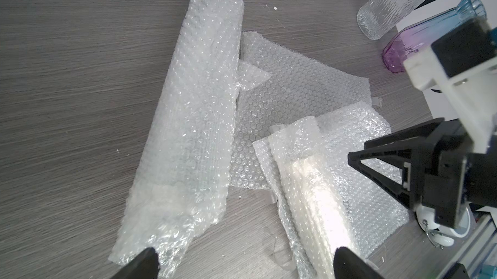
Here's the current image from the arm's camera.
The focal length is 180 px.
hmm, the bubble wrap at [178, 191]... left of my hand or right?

left

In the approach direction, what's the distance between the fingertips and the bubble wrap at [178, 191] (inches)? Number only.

2.6

